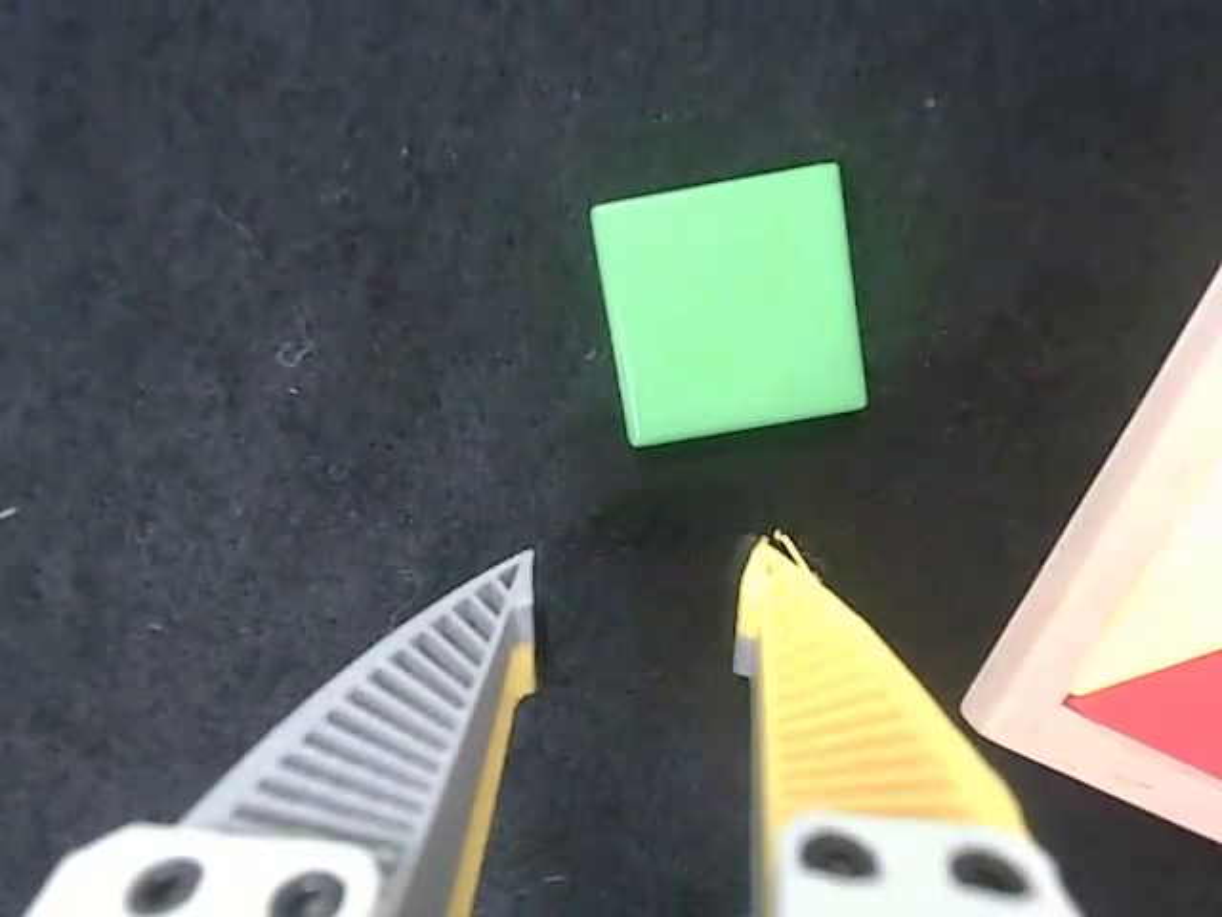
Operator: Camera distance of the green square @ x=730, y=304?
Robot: It's about 0.123 m away.
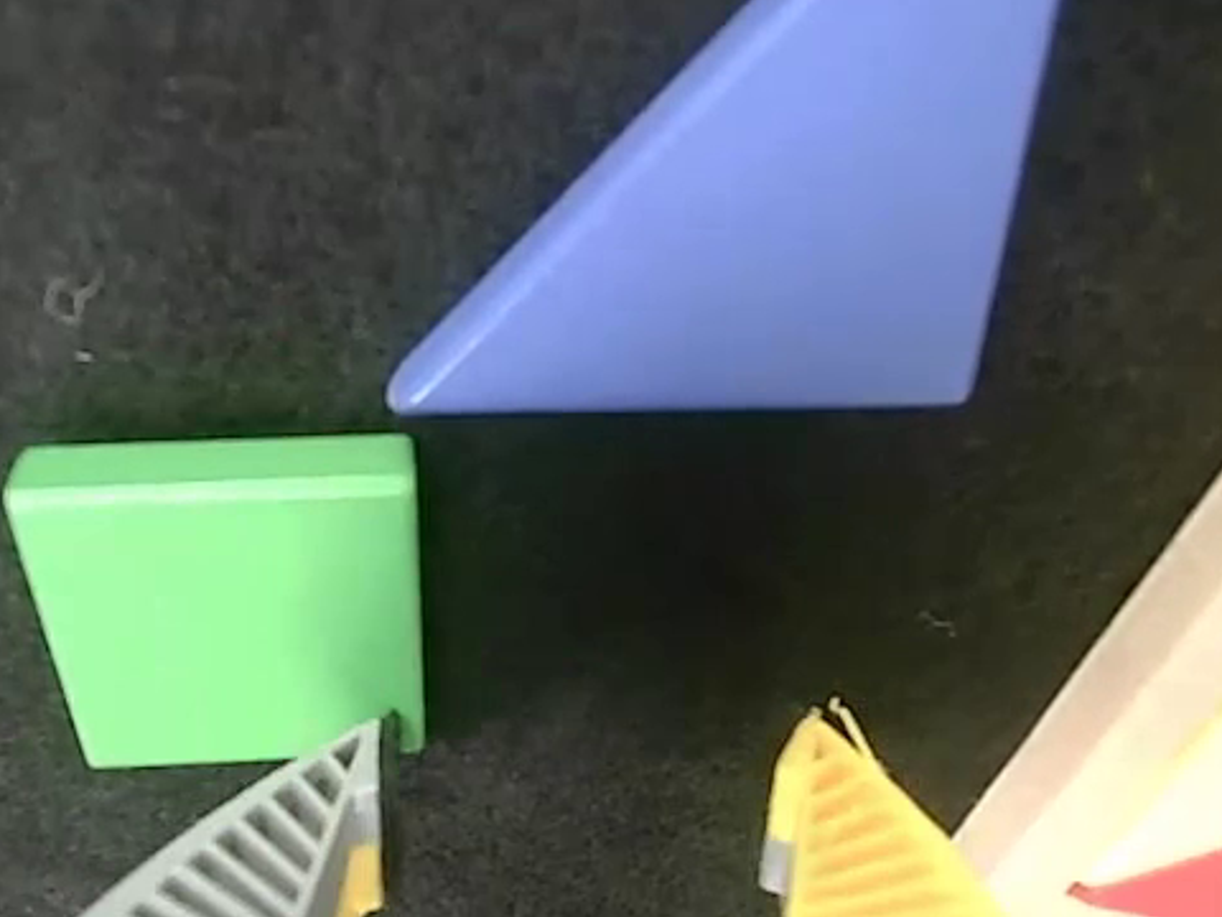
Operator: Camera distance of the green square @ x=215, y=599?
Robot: It's about 0.108 m away.
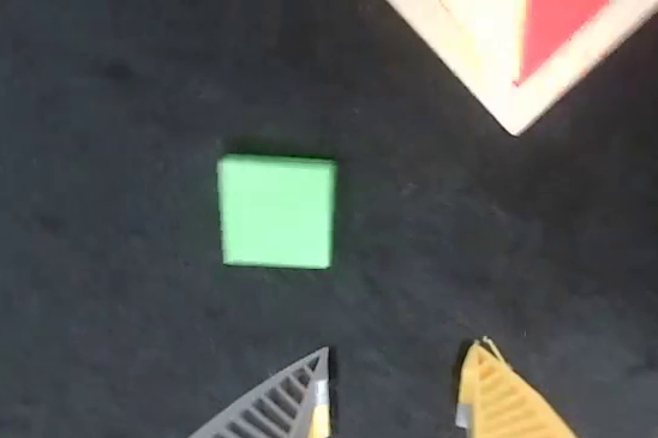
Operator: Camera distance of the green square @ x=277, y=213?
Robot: It's about 0.175 m away.
